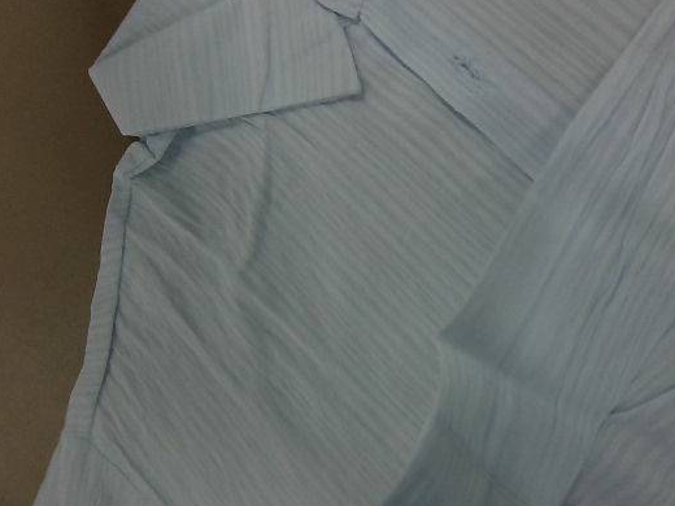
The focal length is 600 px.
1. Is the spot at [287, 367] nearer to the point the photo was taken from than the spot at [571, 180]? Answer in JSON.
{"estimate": false}
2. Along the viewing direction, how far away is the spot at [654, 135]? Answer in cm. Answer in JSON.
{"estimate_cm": 20.8}
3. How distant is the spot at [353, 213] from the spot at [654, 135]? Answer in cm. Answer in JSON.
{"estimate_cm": 11.6}
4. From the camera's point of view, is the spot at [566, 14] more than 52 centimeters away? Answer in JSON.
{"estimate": false}
